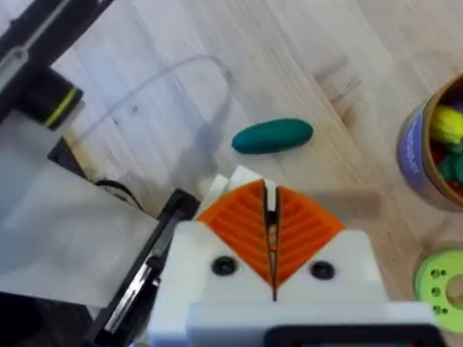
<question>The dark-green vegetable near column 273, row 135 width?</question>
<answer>About 3.6 cm across.</answer>
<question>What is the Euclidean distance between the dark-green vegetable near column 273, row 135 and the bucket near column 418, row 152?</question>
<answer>Close to 14.5 cm.</answer>
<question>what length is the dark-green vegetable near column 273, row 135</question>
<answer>around 8.9 cm</answer>
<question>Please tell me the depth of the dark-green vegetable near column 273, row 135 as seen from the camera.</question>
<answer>Roughly 37.9 cm from the viewpoint.</answer>
